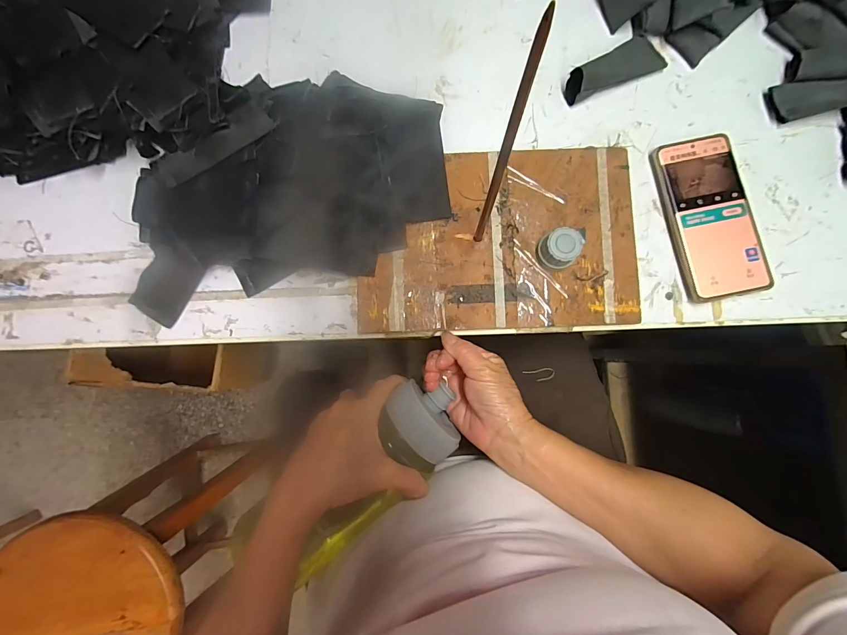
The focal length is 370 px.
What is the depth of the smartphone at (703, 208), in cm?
36.2
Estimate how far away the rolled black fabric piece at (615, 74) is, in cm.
36.7
